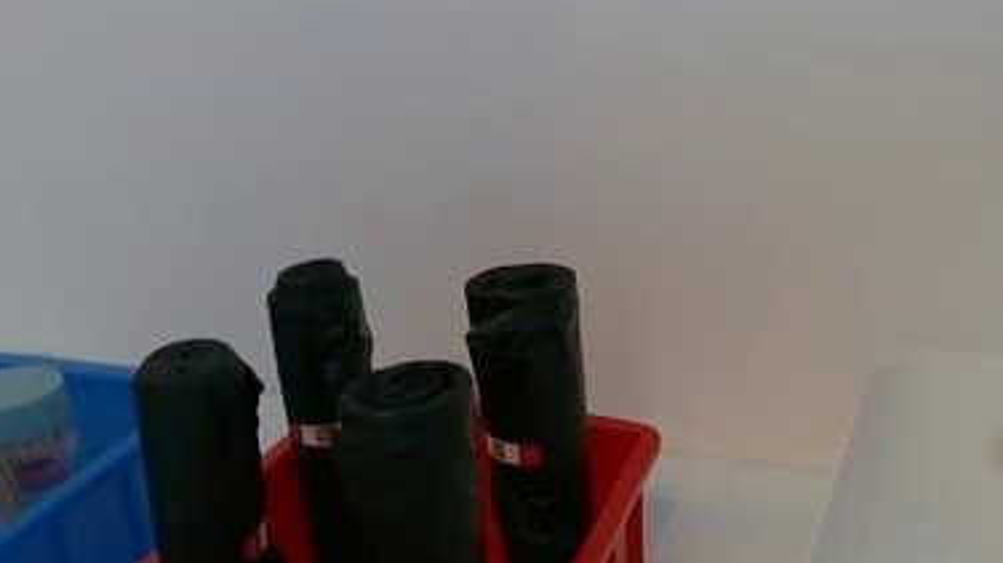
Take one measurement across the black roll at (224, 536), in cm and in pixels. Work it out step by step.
Physical size: about 3.7 cm
Edge pixels: (157, 549), (262, 530)
Size in the image = sqrt((262 - 157)^2 + (549 - 530)^2) = 107 px
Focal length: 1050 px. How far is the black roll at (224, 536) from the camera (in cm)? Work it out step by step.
Depth = focal length * physical size / size in the image = 1050 * 3.7 / 107 = 36.3 cm
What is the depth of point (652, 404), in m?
0.623
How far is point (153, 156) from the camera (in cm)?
65.4
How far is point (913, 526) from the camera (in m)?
0.505
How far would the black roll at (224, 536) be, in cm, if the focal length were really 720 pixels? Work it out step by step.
Depth = focal length * physical size / size in the image = 720 * 3.7 / 107 = 24.9 cm
